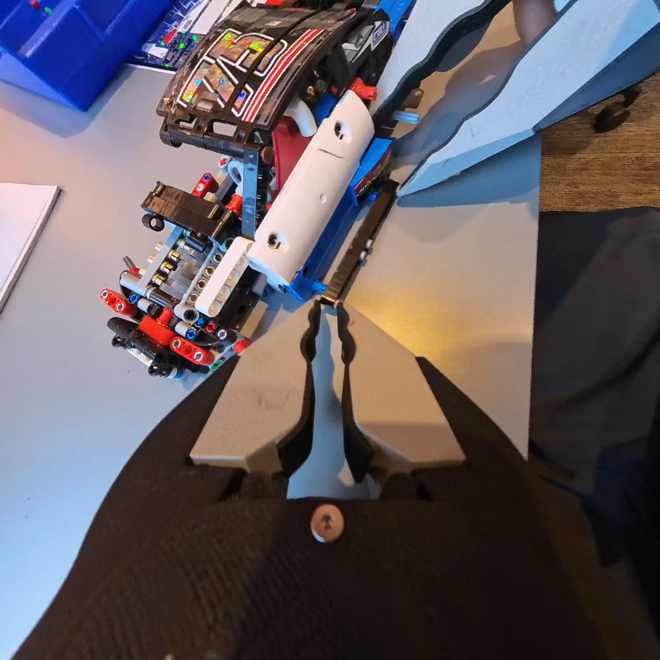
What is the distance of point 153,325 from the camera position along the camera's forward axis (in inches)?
5.69

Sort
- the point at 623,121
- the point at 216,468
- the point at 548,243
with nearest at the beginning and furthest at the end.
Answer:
the point at 216,468 < the point at 548,243 < the point at 623,121

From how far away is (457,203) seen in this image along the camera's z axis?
15.9cm

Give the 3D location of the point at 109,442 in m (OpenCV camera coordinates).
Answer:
(-0.134, 0.068, 0.169)

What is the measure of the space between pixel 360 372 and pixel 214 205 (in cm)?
10.1

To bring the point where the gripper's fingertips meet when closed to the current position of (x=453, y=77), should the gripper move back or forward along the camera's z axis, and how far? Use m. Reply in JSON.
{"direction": "forward", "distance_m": 0.029}

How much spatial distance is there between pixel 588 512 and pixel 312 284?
0.25m

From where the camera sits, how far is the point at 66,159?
252 mm

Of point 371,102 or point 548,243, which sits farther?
point 548,243

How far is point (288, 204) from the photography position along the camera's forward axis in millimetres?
123

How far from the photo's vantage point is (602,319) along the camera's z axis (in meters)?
0.21

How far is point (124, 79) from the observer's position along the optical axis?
26.5cm

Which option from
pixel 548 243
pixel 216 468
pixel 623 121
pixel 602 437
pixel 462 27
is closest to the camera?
pixel 216 468

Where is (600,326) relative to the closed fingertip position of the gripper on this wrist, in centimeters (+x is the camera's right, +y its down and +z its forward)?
(20.6, 1.2, 5.9)

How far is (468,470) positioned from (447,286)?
10.6cm

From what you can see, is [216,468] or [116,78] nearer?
[216,468]

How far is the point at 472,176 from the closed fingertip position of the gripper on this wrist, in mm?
112

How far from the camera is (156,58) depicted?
0.26 meters

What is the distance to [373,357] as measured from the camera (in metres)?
0.10

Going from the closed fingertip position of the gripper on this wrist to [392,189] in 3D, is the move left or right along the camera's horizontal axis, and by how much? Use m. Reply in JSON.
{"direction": "right", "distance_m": 0.037}

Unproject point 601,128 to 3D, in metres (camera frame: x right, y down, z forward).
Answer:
(0.796, -0.592, 0.812)

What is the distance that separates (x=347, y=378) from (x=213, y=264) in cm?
9.0

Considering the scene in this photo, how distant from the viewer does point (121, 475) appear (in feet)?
0.20

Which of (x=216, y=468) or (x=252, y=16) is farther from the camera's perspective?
(x=252, y=16)

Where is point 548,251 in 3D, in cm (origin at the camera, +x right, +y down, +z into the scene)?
(18.9, -6.8, 24.0)

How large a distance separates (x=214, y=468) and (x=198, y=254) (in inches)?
4.38

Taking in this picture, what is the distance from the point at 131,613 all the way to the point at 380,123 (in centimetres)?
19.6
